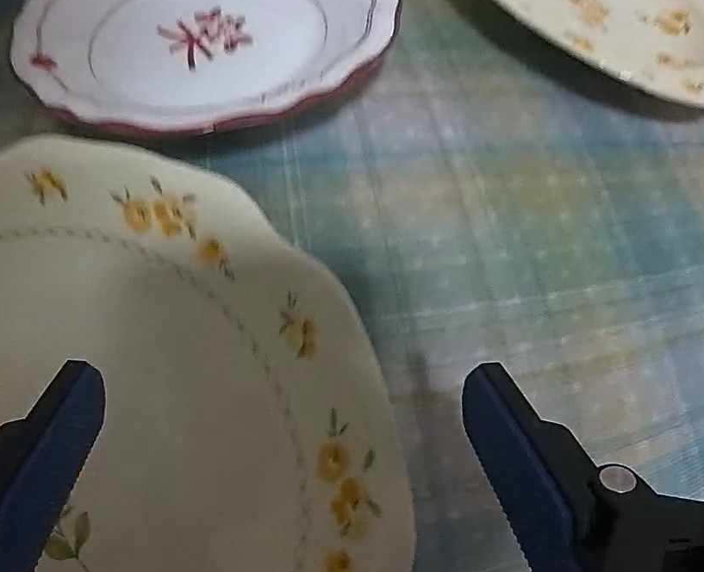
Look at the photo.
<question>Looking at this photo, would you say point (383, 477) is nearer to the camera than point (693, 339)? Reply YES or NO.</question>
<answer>YES</answer>
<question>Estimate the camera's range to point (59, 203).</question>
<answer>about 15.1 cm</answer>
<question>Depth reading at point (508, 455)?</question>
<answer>about 9.4 cm</answer>
